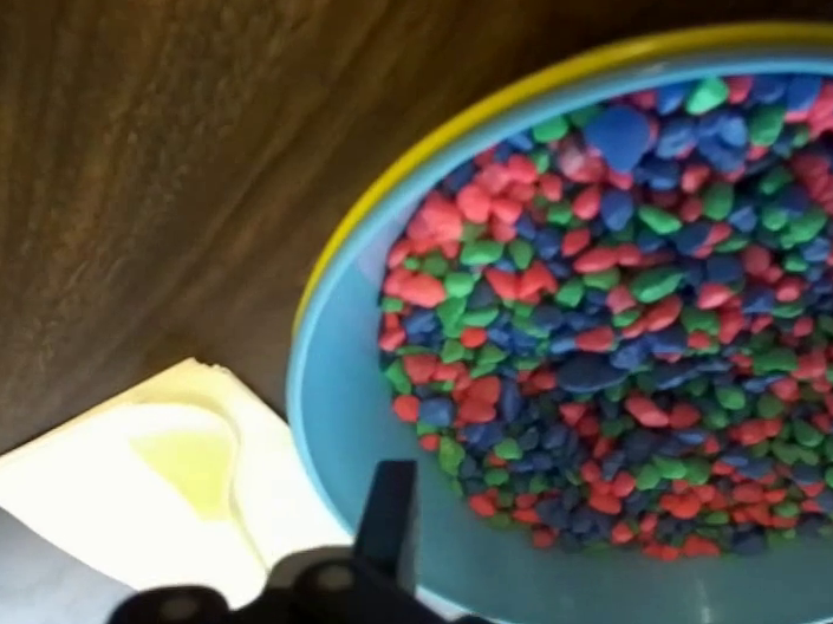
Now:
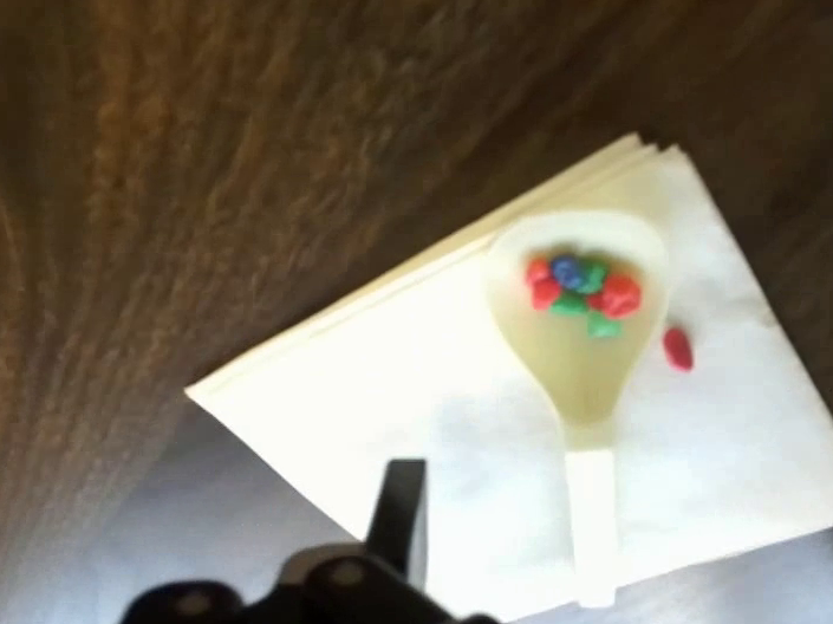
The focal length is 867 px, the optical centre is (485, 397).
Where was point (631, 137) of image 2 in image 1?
[191, 359]
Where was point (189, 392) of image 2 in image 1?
out of view
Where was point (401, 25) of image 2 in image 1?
[43, 308]
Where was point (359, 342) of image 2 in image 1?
[65, 457]
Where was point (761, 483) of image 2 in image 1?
hidden
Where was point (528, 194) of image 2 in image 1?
[143, 385]
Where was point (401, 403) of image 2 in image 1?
[102, 491]
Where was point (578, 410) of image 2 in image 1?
[200, 502]
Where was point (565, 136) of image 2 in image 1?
[154, 359]
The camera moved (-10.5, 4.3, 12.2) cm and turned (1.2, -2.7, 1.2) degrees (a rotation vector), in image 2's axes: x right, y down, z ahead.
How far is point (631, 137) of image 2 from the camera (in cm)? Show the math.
In image 1: (191, 359)
Lens distortion: small
Without the rotation = (191, 359) rotated by (-1.2, 2.7, -1.2) degrees = (236, 383)
Parallax in x = 236 - 631 = -395 px
Pixels from centre = 236 - 485 = -249 px
Depth = (focal length * move right - pixels from centre * move ahead) / parallax = (867 * (-10.5) - (-249) * 12.2) / (-395) = (-9103.5 - (-3037.8)) / (-395) = -6065.7 / (-395) = 15.4 cm
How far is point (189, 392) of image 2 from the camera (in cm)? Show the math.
In image 1: out of view, so can't triangulate
Depth ≈ 20.5 cm
